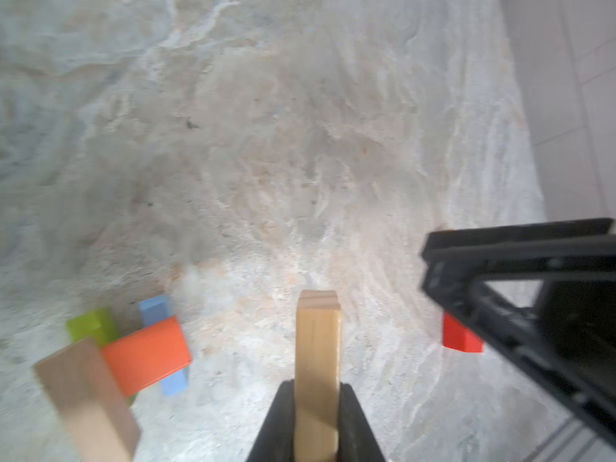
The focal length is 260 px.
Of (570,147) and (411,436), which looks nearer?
(411,436)

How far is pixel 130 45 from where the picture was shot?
0.214m

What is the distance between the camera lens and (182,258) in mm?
205

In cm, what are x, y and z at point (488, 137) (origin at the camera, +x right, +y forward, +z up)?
(27.0, 39.1, 12.9)

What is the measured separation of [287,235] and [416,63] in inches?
11.15

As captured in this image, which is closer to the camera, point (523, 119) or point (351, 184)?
point (351, 184)

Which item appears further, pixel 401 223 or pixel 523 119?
pixel 523 119

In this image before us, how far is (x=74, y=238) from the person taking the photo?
181mm

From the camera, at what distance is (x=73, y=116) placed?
192mm

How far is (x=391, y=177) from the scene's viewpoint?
0.995 ft

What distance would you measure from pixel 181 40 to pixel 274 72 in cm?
8.1

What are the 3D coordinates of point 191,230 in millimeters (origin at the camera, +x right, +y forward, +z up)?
(-94, 211, 0)

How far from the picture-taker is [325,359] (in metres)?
0.078

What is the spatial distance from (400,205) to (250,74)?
0.664ft

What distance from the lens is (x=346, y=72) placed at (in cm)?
29.8

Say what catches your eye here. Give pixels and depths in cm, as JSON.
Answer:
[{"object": "natural tan wood block", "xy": [317, 340], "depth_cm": 7.9}]

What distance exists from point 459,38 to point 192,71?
15.09 inches

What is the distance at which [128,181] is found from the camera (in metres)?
0.199
